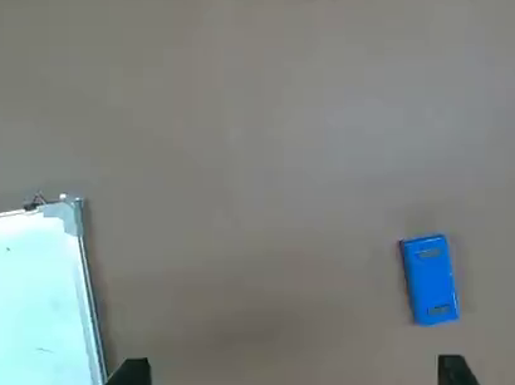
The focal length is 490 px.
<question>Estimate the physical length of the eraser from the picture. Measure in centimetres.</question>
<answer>11.2</answer>
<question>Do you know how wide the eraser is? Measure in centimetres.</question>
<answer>6.0</answer>
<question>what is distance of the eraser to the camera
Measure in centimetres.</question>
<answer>60.2</answer>
